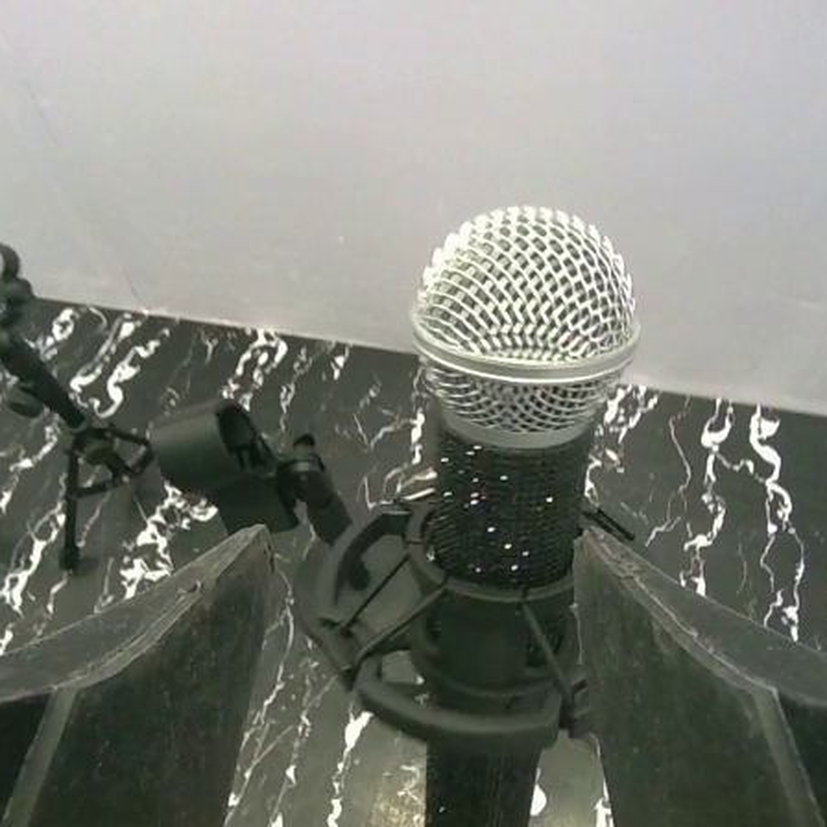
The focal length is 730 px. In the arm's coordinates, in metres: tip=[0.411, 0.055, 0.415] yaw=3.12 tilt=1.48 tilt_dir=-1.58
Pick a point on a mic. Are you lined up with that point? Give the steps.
Mic: pixel (527, 331)
Spot straight below the gripper: (442, 639)
Gap right in the image ≈ 0.024 m
Gap up in the image ≈ 0.035 m
Image right, in the arm's axes = (cos(yaw), sin(yaw)) = (cos(3.12), sin(3.12)) = (-1.000, 0.022)
Image up, in the arm's axes = (-sin(yaw), cos(yaw)) = (-0.022, -1.000)
Move = gap right · image right + gap up · image up = 0.024 · (-1.000, 0.022) + 0.035 · (-0.022, -1.000) = (-0.025, -0.034) m
New position = tip + move = (0.411, 0.055) + (-0.025, -0.034) = (0.386, 0.021) m
Distance to move = √((-0.025)² + (-0.034)²) = 0.042 m
Lined up (within 0.02 m)? 0.042 ≥ 0.02, so no
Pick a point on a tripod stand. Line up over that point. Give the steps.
Tripod stand: pixel (6, 294)
Spot straight below the gripper: (442, 639)
Gap right in the image ≈ -0.299 m
Gap up in the image ≈ 0.290 m
Image right, in the arm's axes = (cos(yaw), sin(yaw)) = (cos(3.12), sin(3.12)) = (-1.000, 0.022)
Image up, in the arm's axes = (-sin(yaw), cos(yaw)) = (-0.022, -1.000)
Move = gap right · image right + gap up · image up = -0.299 · (-1.000, 0.022) + 0.290 · (-0.022, -1.000) = (0.293, -0.297) m
New position = tip + move = (0.411, 0.055) + (0.293, -0.297) = (0.704, -0.242) m
Distance to move = √(0.293² + (-0.297)²) = 0.417 m
Lined up already (within 0.02 m)? 0.417 ≥ 0.02, so no
